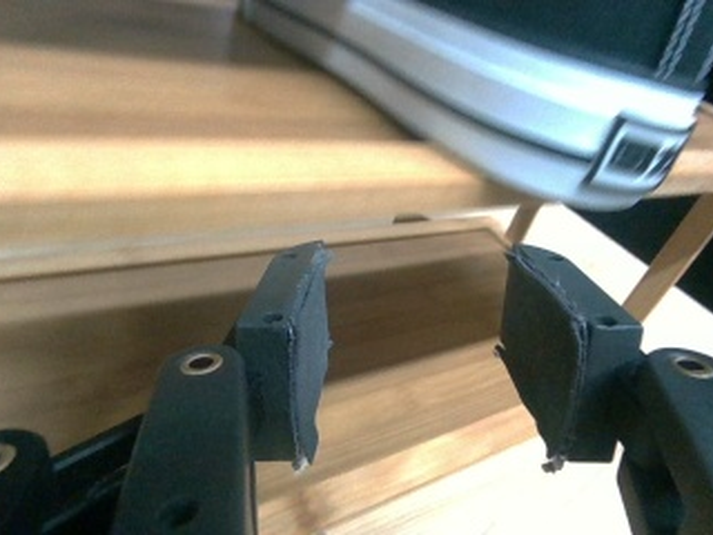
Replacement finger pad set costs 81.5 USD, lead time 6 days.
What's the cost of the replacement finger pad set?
The finger pad set costs 81.5 USD.

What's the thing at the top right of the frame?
It's a silver, rounded-edge object with a dark top and a small latch-like piece on its corner.

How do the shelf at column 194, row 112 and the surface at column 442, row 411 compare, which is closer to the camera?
The shelf at column 194, row 112 is in front.

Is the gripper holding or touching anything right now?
Nothing, the jaws are open and empty.

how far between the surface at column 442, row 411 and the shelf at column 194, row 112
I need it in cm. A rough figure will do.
It comes to 24cm.

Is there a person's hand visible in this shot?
No, there's no hand in view.

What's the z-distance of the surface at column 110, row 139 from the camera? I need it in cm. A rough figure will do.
Maybe 10cm.

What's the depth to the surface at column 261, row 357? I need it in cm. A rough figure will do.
It's about 8cm away.

